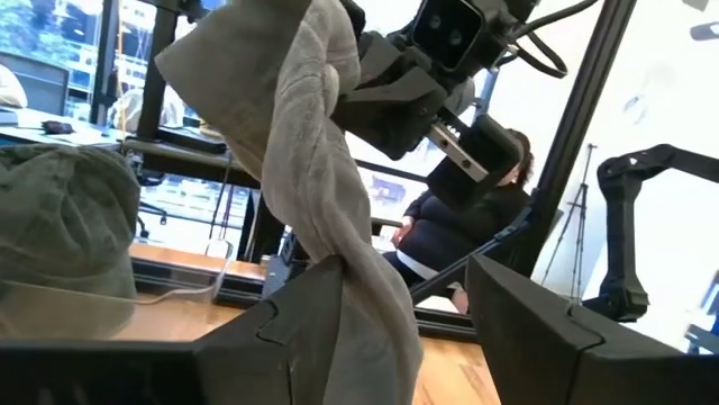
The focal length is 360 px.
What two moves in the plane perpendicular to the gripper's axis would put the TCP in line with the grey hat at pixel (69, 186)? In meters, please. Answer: left: 0.31, down: 0.05
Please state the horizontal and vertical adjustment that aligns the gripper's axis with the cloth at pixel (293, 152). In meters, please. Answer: left: 0.03, up: 0.03
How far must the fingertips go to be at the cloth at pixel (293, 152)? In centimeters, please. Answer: 5
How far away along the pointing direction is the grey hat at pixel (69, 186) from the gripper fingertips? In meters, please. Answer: 0.26
